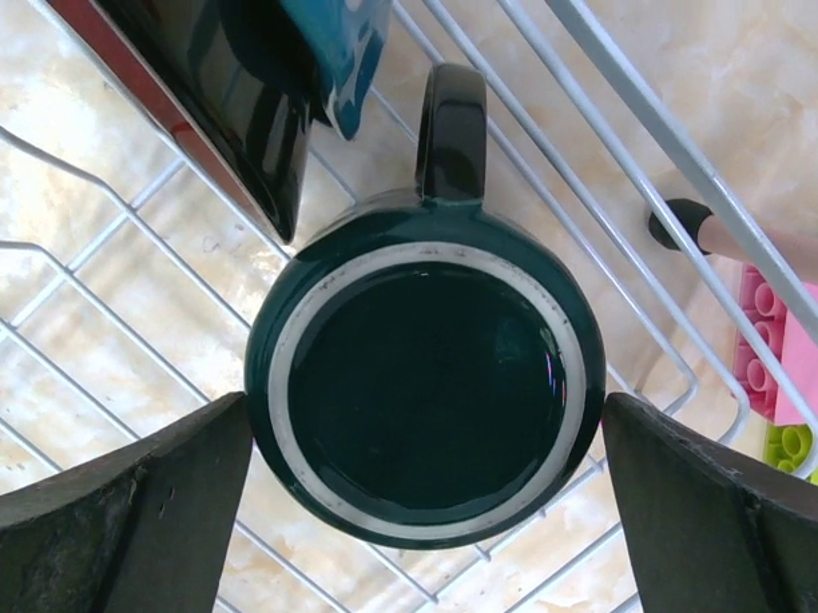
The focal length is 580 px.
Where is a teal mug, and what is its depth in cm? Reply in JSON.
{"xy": [425, 381], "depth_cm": 12.5}
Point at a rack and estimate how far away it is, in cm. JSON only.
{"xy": [783, 277], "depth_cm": 12.5}
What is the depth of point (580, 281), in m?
0.238
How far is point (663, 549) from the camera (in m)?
0.110
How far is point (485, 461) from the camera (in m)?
0.129
